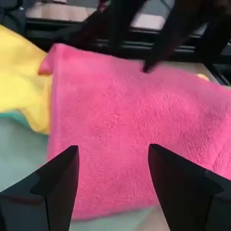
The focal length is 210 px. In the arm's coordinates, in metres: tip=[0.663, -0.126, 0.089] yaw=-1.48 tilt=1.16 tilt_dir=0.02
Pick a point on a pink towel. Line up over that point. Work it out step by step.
Pink towel: at (143, 129)
Where the gripper would land: (92, 207)
Gap right in the picture ≈ 0.047 m
Gap up in the picture ≈ 0.074 m
Picture right, in the arm's axes = (cos(yaw), sin(yaw)) = (cos(-1.48), sin(-1.48)) = (0.091, -0.996)
Picture up, in the arm's axes = (-sin(yaw), cos(yaw)) = (0.996, 0.091)
Move = gap right × picture right + gap up × picture up = 0.047 × (0.091, -0.996) + 0.074 × (0.996, 0.091) = (0.078, -0.040) m
Target = tip + move = (0.663, -0.126) + (0.078, -0.040) = (0.741, -0.166) m
Distance to move = √(0.078² + (-0.040)²) = 0.088 m
Already lined up (within 0.02 m)? 0.088 ≥ 0.02, so no
